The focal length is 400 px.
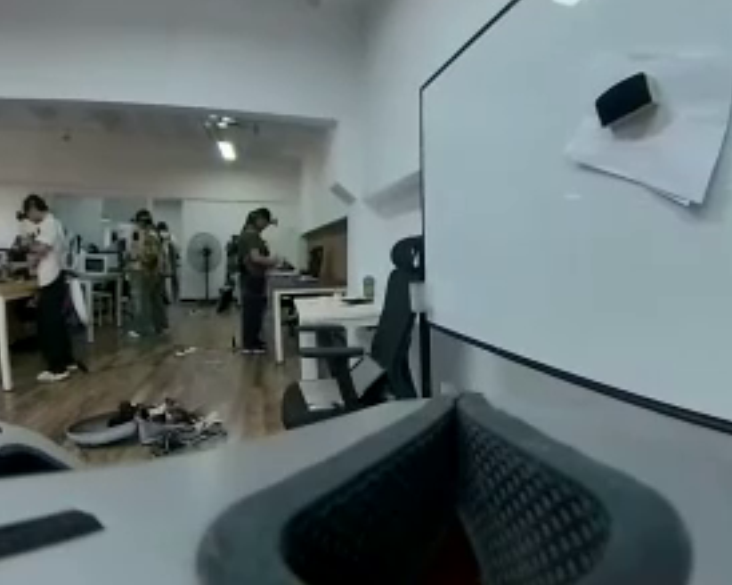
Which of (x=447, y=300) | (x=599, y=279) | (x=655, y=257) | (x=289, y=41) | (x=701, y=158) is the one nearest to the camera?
(x=701, y=158)

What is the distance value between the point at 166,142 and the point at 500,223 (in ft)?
14.94

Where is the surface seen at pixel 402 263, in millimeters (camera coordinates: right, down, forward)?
(163, -133, 1875)

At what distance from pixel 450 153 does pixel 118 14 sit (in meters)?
2.94

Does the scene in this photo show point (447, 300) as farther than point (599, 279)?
Yes

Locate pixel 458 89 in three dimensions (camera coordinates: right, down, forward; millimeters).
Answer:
(261, -606, 1081)

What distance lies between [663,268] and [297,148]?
14.133 feet

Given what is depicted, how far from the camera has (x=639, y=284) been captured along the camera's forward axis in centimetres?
54.6

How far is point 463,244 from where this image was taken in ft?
3.71

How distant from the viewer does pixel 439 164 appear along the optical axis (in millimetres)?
1250

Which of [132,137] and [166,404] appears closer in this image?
[166,404]

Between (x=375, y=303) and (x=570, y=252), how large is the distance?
6.274ft

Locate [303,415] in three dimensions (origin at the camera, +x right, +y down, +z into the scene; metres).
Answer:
(-0.261, 0.501, 1.707)

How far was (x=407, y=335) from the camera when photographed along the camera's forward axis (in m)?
1.69

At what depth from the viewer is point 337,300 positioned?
2.67 metres

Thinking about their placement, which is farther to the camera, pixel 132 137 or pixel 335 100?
pixel 132 137

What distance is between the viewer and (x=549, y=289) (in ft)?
2.55

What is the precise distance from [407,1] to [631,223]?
2.07 m

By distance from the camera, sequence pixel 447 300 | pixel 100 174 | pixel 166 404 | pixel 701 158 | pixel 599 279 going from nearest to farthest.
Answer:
pixel 701 158 → pixel 599 279 → pixel 447 300 → pixel 166 404 → pixel 100 174

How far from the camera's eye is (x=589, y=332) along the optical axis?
0.68 metres

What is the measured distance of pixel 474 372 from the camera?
5.616ft

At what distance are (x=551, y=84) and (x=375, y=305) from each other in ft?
6.38

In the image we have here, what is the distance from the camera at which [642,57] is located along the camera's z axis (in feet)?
1.50
